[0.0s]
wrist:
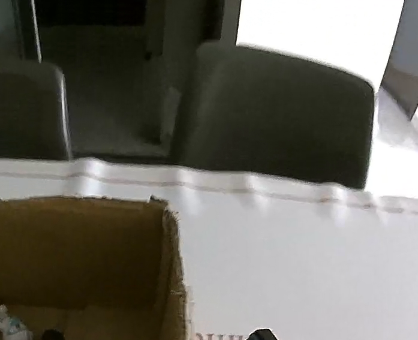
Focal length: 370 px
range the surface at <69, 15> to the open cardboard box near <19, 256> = 307.8 centimeters
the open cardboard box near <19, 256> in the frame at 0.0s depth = 26.2 centimeters
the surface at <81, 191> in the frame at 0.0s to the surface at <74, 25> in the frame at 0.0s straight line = 292.0 centimeters
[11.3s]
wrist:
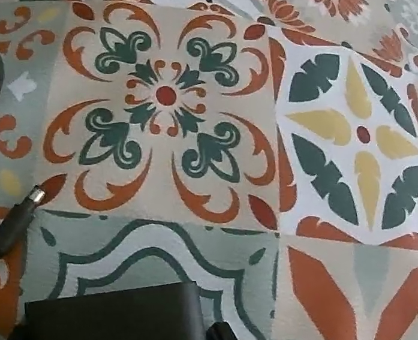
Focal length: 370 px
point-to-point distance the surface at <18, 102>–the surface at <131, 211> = 6.4 centimeters
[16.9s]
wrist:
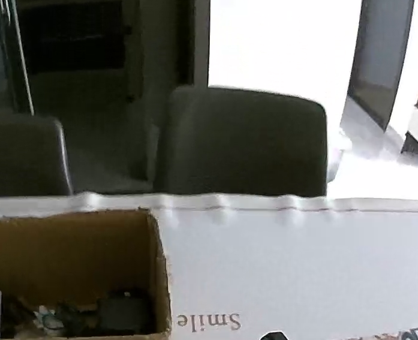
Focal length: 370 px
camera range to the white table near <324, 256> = 55.6 centimeters
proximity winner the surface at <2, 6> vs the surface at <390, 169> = the surface at <2, 6>
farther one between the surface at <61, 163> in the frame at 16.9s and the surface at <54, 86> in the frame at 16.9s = the surface at <54, 86> in the frame at 16.9s
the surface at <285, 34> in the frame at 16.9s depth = 134.7 centimeters
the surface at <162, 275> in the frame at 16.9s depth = 30.1 centimeters
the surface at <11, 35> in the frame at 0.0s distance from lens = 124.5 centimeters
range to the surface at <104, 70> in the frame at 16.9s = 314.4 centimeters
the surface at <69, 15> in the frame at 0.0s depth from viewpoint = 281.5 centimeters
